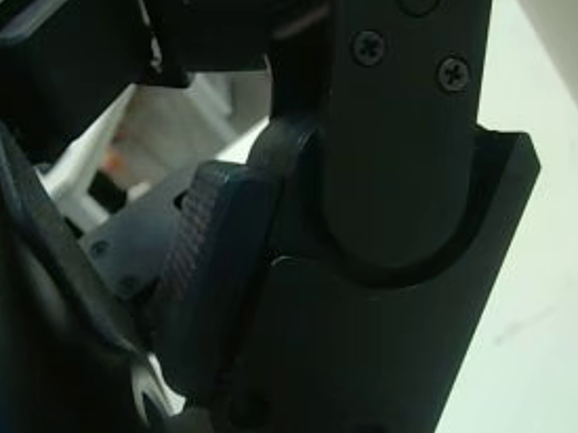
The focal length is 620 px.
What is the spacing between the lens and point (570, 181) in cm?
27.7

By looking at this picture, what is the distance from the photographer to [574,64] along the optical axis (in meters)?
0.12

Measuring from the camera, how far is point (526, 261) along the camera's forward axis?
26.0cm

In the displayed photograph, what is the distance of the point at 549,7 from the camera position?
0.12 m

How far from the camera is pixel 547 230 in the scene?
0.867ft

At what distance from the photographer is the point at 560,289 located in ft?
0.78
